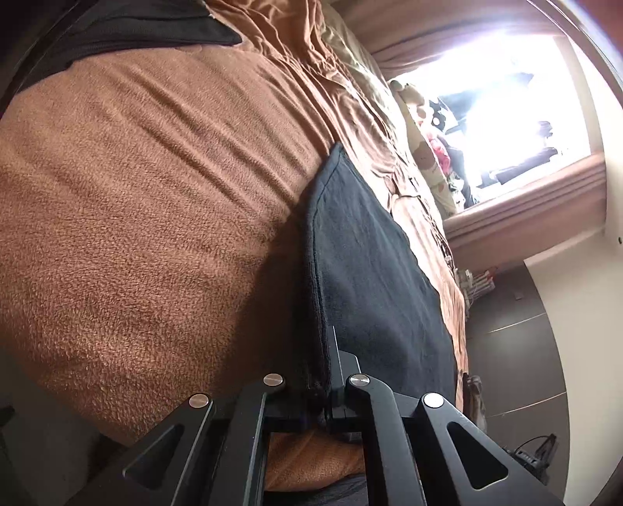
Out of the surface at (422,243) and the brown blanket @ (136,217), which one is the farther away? The surface at (422,243).
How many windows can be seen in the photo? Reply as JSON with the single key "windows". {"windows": 1}
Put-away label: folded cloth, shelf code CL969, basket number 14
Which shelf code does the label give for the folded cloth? Shelf code CL969
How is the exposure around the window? The window is overexposed, with its middle washed out to white.
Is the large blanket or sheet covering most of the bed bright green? No, it's brownish orange.
